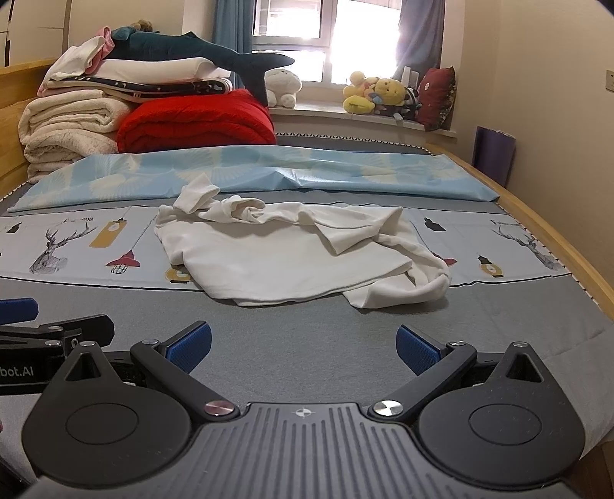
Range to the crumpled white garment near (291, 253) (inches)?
About 20.6in.
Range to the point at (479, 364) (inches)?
About 3.0in.
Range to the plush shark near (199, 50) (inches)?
About 32.8in.
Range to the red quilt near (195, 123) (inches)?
About 31.4in.
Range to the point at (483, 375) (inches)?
About 3.0in.
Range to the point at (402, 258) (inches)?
About 18.2in.
